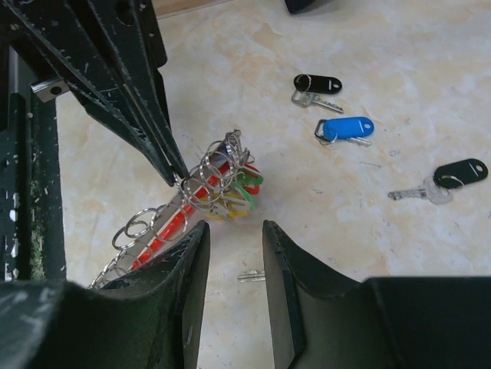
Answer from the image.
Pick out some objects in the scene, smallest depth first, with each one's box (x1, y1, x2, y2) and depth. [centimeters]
- black object: [0, 0, 189, 186], 13.3 cm
- silver key: [387, 176, 453, 204], 25.7 cm
- black object: [433, 158, 489, 189], 25.9 cm
- metal key ring: [124, 208, 157, 239], 27.1 cm
- silver key: [346, 138, 372, 147], 28.2 cm
- key with blue tag: [315, 117, 374, 147], 28.2 cm
- metal key ring: [314, 120, 338, 146], 28.4 cm
- black object: [0, 42, 66, 281], 28.8 cm
- silver key: [292, 90, 344, 114], 30.1 cm
- black object: [294, 74, 342, 95], 30.2 cm

